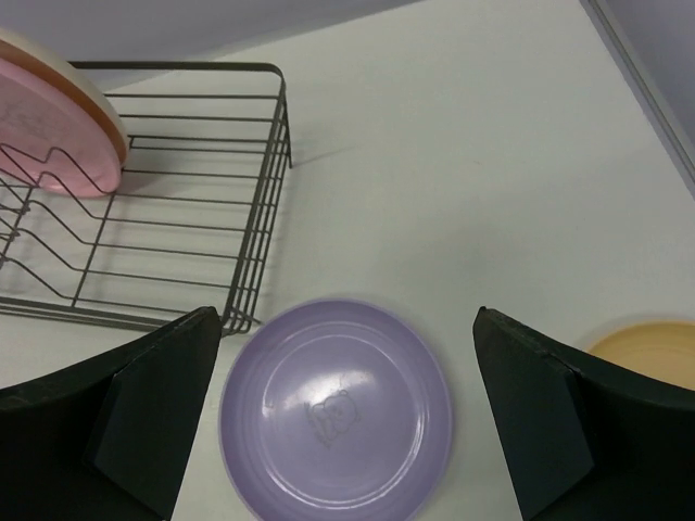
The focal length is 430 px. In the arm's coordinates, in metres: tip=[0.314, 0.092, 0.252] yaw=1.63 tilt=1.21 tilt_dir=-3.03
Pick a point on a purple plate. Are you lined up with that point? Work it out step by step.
Purple plate: at (337, 418)
Where the gripper would land if lowered straight down: (387, 378)
Offset right in the picture ≈ -0.045 m
Offset up in the picture ≈ -0.033 m
Picture right, in the arm's axes = (cos(yaw), sin(yaw)) = (cos(1.63), sin(1.63)) = (-0.059, 0.998)
Picture up, in the arm's axes = (-sin(yaw), cos(yaw)) = (-0.998, -0.059)
Move = offset right · picture right + offset up · picture up = -0.045 · (-0.059, 0.998) + (-0.033) · (-0.998, -0.059) = (0.036, -0.043) m
Target = tip + move = (0.314, 0.092) + (0.036, -0.043) = (0.350, 0.049) m
Length of the move = √(0.036² + (-0.043)²) = 0.056 m
Lined up (within 0.02 m)? 0.056 ≥ 0.02, so no
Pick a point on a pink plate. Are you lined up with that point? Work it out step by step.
Pink plate: at (54, 147)
Where the gripper would land if lowered straight down: (387, 378)
Offset right in the picture ≈ -0.311 m
Offset up in the picture ≈ 0.215 m
Picture right, in the arm's axes = (cos(yaw), sin(yaw)) = (cos(1.63), sin(1.63)) = (-0.059, 0.998)
Picture up, in the arm's axes = (-sin(yaw), cos(yaw)) = (-0.998, -0.059)
Move = offset right · picture right + offset up · picture up = -0.311 · (-0.059, 0.998) + 0.215 · (-0.998, -0.059) = (-0.196, -0.323) m
Target = tip + move = (0.314, 0.092) + (-0.196, -0.323) = (0.118, -0.231) m
Length of the move = √((-0.196)² + (-0.323)²) = 0.378 m
Lined up (within 0.02 m)? 0.378 ≥ 0.02, so no
